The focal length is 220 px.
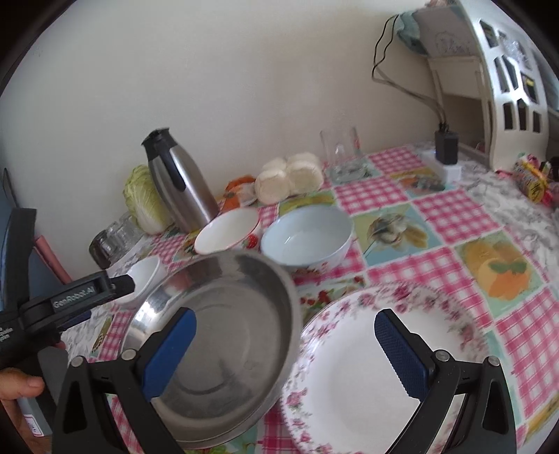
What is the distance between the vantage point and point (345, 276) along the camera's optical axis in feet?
0.843

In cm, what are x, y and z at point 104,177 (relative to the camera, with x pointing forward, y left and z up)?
(60.6, 72.1, 27.9)

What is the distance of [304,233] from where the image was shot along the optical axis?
0.298 metres

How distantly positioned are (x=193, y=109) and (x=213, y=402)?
0.686 m

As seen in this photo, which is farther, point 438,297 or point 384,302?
point 384,302

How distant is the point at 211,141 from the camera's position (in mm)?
570

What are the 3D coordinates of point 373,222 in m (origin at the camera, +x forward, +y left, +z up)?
(0.311, -0.140, 0.037)

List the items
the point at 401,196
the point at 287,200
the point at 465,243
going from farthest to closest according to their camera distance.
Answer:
the point at 287,200
the point at 401,196
the point at 465,243

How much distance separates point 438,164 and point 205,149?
0.630 m

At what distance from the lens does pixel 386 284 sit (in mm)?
192

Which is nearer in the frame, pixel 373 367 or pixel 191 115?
pixel 373 367

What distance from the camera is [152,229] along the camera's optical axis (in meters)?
0.558

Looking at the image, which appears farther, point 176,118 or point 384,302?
point 176,118

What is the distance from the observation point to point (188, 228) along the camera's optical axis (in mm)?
512

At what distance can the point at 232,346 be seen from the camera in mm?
195

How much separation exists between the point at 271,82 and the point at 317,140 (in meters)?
0.222

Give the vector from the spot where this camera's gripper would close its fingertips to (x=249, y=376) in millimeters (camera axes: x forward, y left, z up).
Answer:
(35, 31, -79)

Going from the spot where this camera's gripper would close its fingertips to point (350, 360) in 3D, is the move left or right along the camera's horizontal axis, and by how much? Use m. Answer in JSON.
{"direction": "right", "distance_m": 0.060}

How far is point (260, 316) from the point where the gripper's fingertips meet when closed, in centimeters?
9.3

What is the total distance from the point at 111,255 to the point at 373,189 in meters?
0.822

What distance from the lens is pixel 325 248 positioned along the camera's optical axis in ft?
0.876

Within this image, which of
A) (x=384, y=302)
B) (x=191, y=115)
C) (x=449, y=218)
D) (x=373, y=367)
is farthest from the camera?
(x=191, y=115)

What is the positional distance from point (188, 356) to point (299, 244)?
0.200m

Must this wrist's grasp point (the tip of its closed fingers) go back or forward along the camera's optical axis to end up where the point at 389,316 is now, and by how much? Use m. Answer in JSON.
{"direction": "back", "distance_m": 0.036}

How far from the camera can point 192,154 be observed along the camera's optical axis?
591 millimetres

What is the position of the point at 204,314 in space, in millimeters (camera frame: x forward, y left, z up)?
(241, 96, -83)

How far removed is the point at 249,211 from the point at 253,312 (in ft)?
0.586
